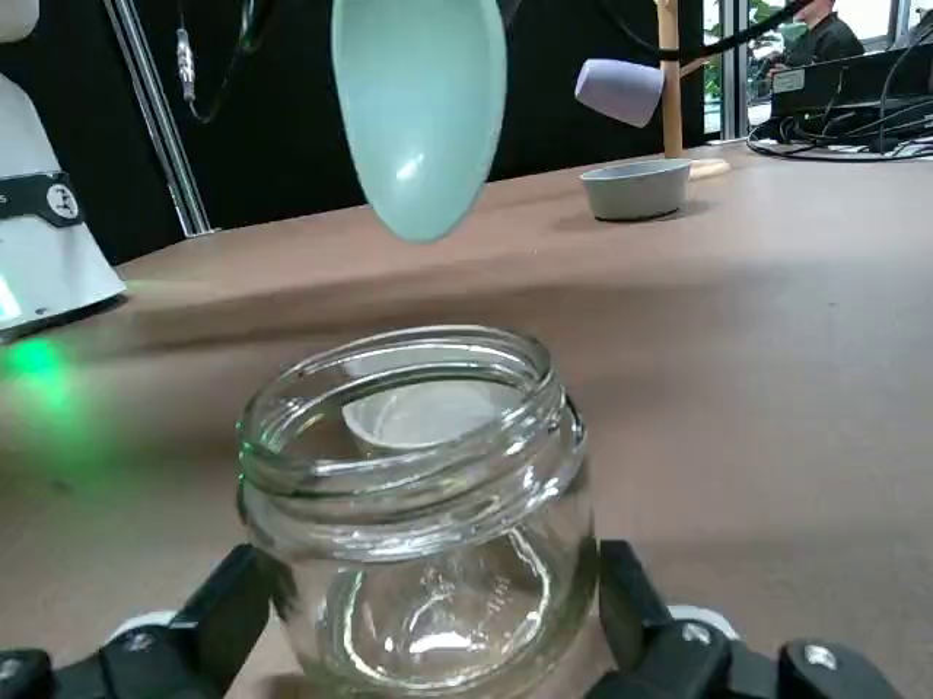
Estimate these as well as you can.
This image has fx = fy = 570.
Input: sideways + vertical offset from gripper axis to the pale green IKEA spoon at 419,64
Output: Needs 2 centimetres left and 20 centimetres up to point at the pale green IKEA spoon at 419,64.
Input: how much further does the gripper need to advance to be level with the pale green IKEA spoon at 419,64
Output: 19 centimetres along the approach axis.
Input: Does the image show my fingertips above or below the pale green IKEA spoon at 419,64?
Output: The fingertips appear below the pale green IKEA spoon at 419,64 in the image.
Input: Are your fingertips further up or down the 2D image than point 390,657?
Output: In the 2D image, the fingertips appear further up.
